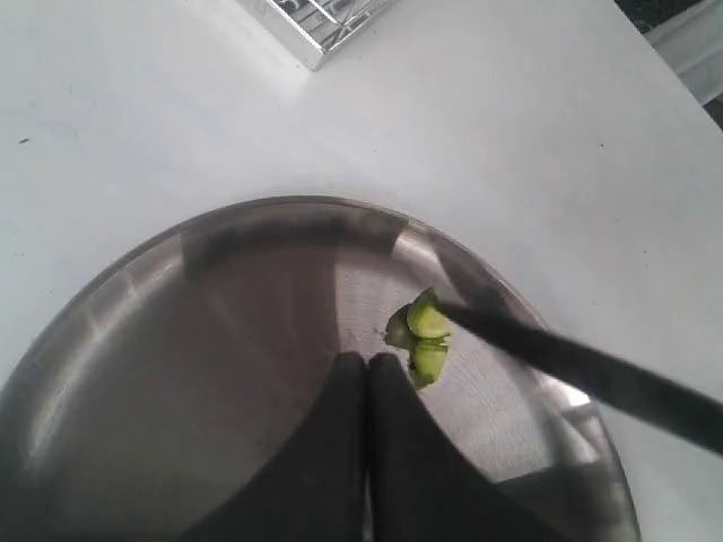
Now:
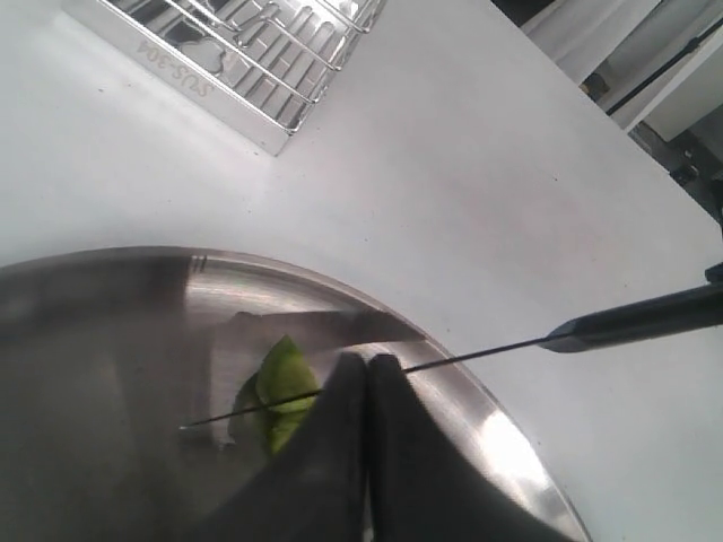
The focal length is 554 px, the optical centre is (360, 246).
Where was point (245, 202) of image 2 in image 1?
[277, 99]
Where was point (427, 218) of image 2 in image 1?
[442, 146]
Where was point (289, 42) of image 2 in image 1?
out of view
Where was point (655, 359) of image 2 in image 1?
[651, 317]
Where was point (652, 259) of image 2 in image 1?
[690, 236]
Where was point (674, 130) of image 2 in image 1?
out of view
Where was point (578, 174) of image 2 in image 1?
[632, 145]
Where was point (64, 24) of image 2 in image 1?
out of view
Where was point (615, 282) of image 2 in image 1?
[632, 244]
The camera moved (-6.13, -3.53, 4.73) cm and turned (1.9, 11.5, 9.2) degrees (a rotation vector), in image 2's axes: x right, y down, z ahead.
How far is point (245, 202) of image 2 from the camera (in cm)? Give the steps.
Same point in image 1: (277, 99)
Lens distortion: small
With the camera's turn undone = (277, 99) rotated by (-1.9, -11.5, -9.2) degrees = (137, 136)
Shift in x = 137 − 245 = -108 px
Pixels from centre = 137 − 360 = -223 px
Depth = (focal length × move right − pixels from centre × move ahead) ÷ shift = (554 × (-6.13) − (-223) × 4.73) ÷ (-108) = (-3396.02 − (-1054.79)) ÷ (-108) = -2341.23 ÷ (-108) = 21.7 cm
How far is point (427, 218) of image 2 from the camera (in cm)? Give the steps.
Same point in image 1: (442, 146)
Lens distortion: small
With the camera's turn undone = (442, 146) rotated by (-1.9, -11.5, -9.2) degrees = (315, 163)
Shift in x = 315 − 427 = -112 px
Pixels from centre = 315 − 360 = -45 px
Depth = (focal length × move right − pixels from centre × move ahead) ÷ shift = (554 × (-6.13) − (-45) × 4.73) ÷ (-112) = (-3396.02 − (-212.85)) ÷ (-112) = -3183.17 ÷ (-112) = 28.4 cm
